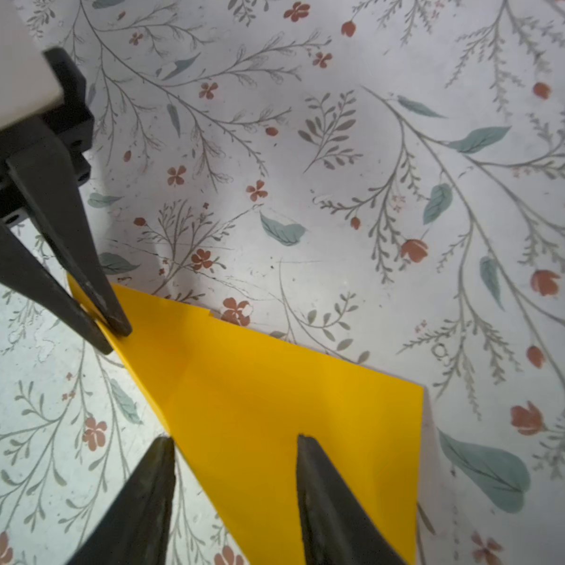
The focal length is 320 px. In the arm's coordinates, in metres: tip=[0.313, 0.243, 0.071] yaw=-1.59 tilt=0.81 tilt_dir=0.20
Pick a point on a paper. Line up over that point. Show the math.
Paper: at (275, 406)
Spot straight below the gripper: (255, 434)
Offset right in the image ≈ 0.008 m
Offset up in the image ≈ 0.010 m
Image right, in the arm's axes = (cos(yaw), sin(yaw)) = (cos(-1.59), sin(-1.59)) = (-0.019, -1.000)
Image up, in the arm's axes = (-sin(yaw), cos(yaw)) = (1.000, -0.019)
Move = offset right × image right + offset up × image up = 0.008 × (-0.019, -1.000) + 0.010 × (1.000, -0.019) = (0.010, -0.008) m
Target = tip + move = (0.313, 0.243) + (0.010, -0.008) = (0.323, 0.235) m
Length of the move = √(0.010² + (-0.008)²) = 0.013 m
Lined up already (within 0.02 m)? 0.013 < 0.02, so yes
